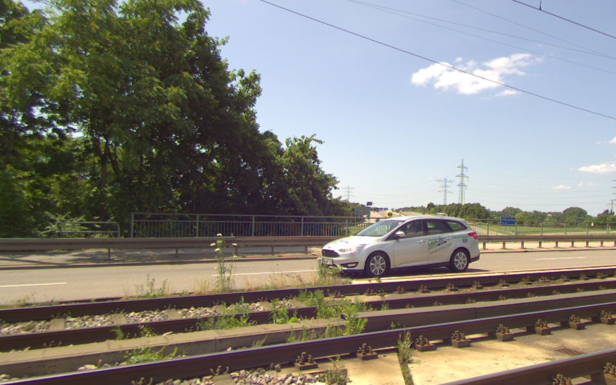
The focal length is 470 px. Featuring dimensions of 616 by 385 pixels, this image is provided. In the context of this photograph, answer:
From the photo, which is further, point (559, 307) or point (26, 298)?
point (26, 298)

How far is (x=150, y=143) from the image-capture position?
19638mm

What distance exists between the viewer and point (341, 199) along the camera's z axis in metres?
27.9

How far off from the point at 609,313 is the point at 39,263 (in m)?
13.8

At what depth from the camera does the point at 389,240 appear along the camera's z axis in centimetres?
1154

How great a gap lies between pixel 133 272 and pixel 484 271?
336 inches

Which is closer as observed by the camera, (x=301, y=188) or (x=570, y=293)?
(x=570, y=293)

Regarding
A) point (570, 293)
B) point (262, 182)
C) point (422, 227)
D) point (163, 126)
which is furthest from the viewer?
point (262, 182)

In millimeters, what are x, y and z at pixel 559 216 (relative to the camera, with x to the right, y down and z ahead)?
(16278, 1474, 29324)

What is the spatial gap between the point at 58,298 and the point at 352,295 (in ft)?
16.6

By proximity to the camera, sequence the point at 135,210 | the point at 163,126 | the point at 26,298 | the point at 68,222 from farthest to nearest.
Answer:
the point at 163,126 → the point at 135,210 → the point at 68,222 → the point at 26,298

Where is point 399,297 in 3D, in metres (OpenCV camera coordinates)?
(1.37, 1.50, 6.92)

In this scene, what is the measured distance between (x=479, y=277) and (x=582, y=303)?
2.41m

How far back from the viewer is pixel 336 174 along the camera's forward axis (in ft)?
95.4

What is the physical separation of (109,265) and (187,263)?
208 cm

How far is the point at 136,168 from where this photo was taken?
57.8 feet

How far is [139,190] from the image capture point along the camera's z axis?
21148mm

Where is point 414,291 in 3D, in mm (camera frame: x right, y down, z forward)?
(1985, 1770, 8610)

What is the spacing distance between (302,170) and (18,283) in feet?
51.1

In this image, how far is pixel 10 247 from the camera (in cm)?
1374

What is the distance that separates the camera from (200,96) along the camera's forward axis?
71.8ft

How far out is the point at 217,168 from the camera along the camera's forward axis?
1147 inches

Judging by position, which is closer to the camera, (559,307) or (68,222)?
(559,307)
